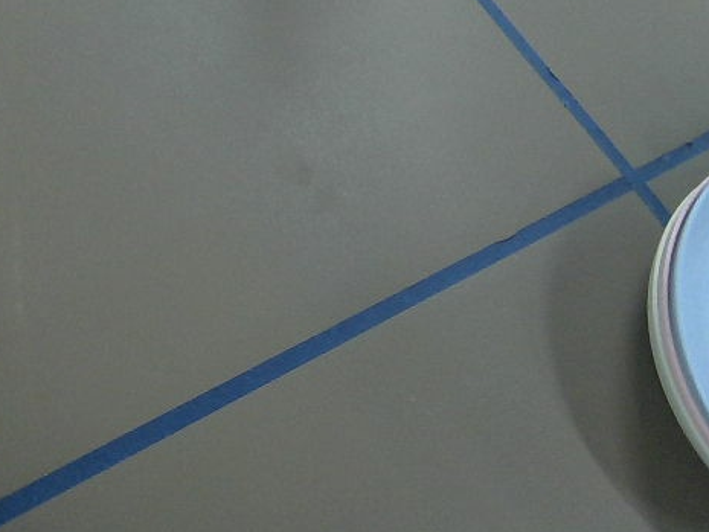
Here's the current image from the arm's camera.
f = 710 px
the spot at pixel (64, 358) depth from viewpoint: 31.1 centimeters
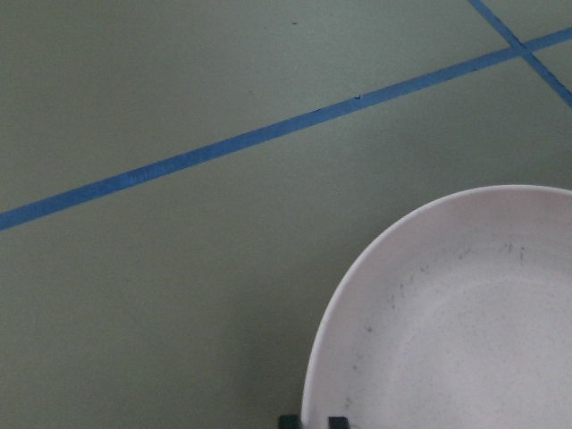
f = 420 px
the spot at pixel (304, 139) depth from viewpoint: 24.4 centimeters
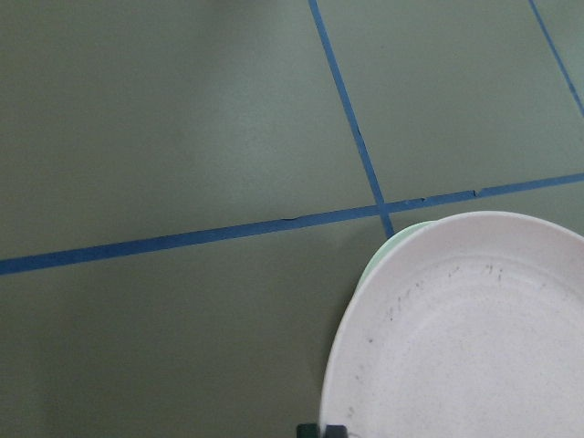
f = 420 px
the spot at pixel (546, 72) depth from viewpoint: 58.3 centimeters
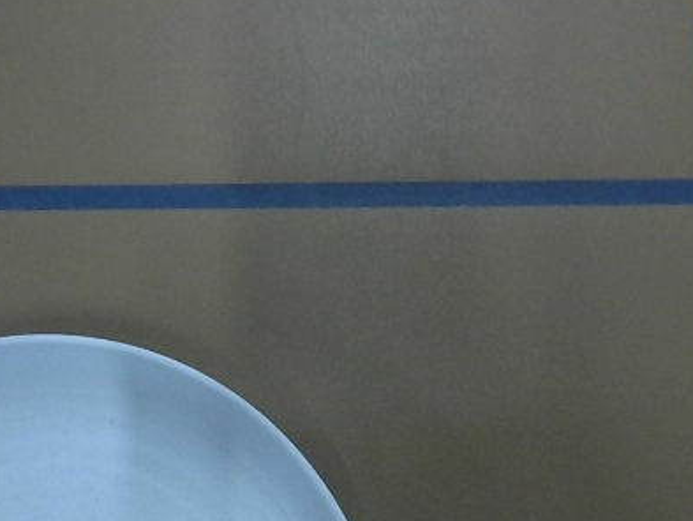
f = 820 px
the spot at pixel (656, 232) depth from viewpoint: 29.8 centimeters
